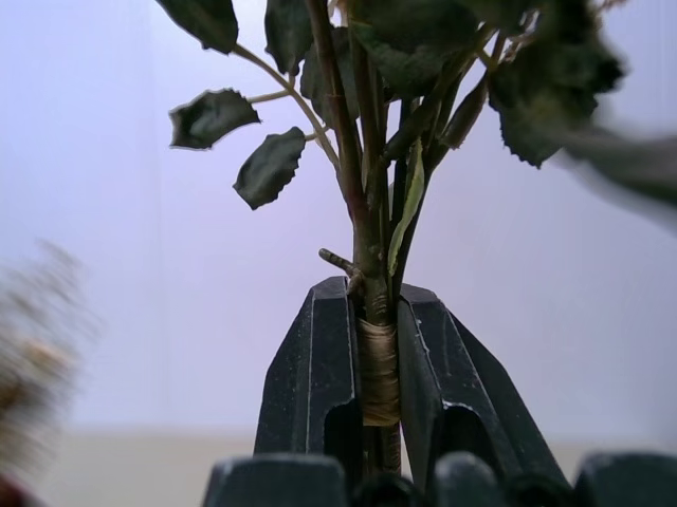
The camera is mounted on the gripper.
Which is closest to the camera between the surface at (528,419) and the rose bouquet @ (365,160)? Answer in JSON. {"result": "surface at (528,419)"}
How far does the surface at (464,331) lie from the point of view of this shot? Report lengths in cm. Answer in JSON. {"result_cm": 7.7}
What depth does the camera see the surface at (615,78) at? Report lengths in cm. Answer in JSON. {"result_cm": 7.7}
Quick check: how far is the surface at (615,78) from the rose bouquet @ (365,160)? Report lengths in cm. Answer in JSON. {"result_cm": 4.8}
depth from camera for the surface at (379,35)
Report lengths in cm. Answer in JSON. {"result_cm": 7.3}
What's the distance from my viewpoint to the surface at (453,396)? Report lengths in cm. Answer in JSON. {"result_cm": 6.3}
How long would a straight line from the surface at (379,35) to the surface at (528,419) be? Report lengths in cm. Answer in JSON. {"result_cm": 6.8}
